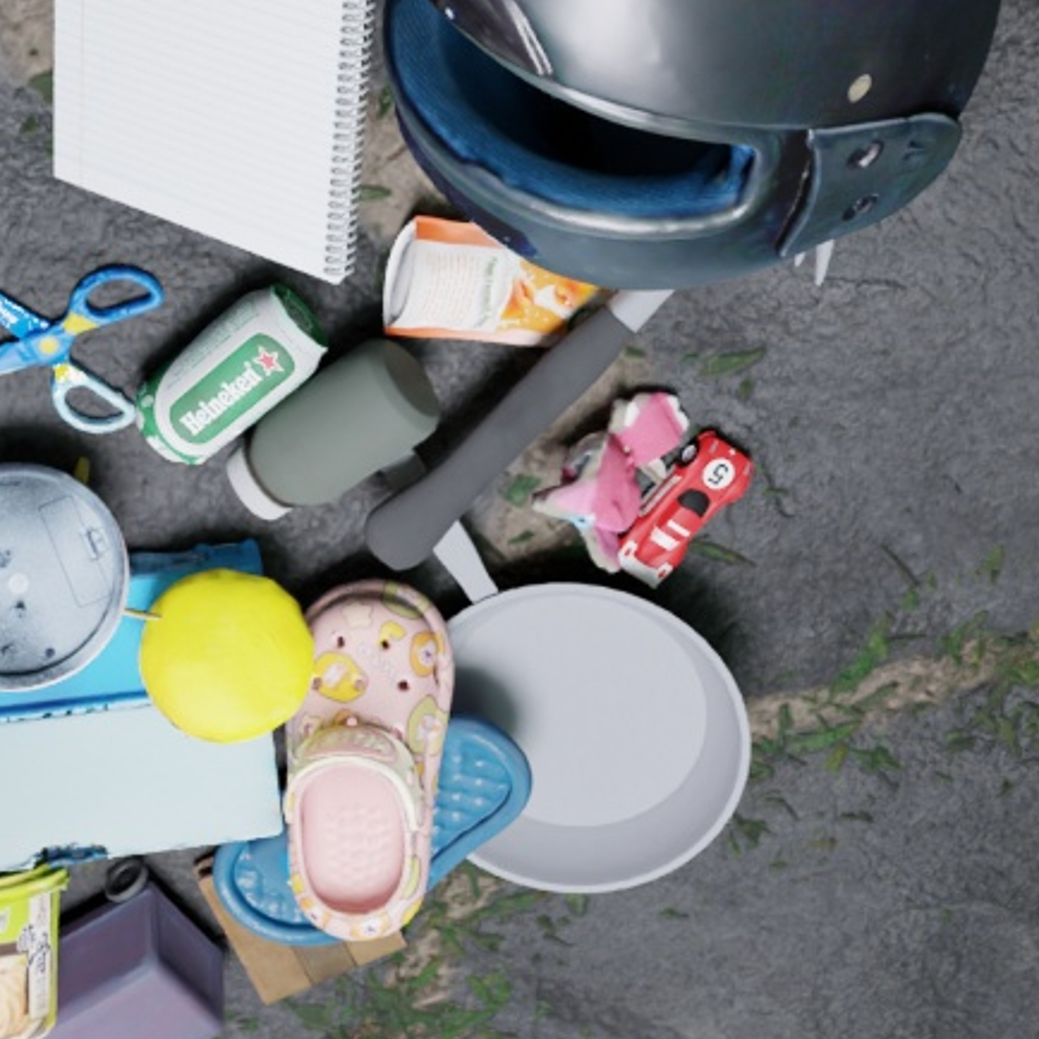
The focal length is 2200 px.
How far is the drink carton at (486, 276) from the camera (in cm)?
114.1
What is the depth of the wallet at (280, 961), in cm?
134.5
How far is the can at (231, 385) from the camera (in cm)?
113.2
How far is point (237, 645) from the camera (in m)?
1.147
